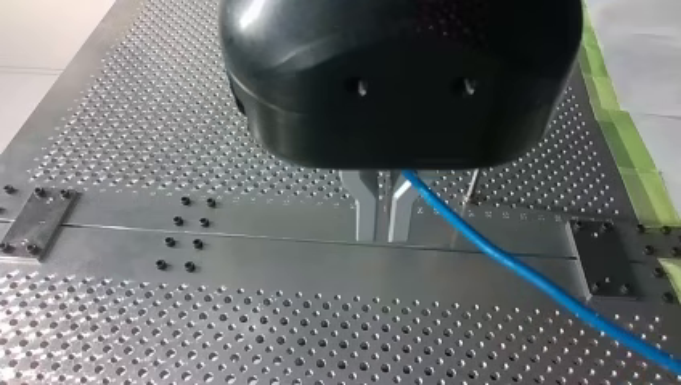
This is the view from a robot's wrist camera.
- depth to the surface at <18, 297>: 492 mm
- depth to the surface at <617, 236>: 553 mm
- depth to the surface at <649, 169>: 627 mm
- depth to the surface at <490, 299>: 500 mm
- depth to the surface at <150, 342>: 462 mm
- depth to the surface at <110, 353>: 455 mm
